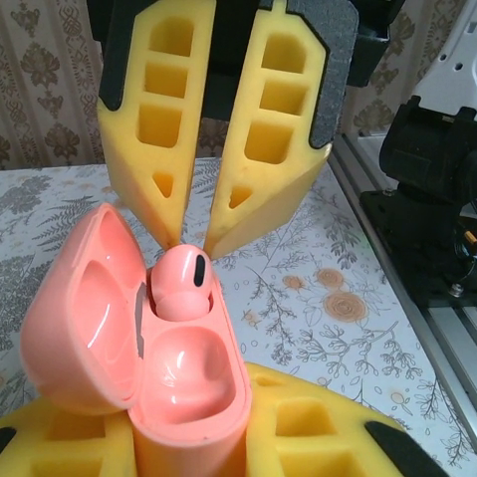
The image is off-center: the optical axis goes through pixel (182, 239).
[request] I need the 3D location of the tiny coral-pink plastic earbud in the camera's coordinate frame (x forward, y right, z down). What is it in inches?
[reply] (3.5, 0.0, 0.3)
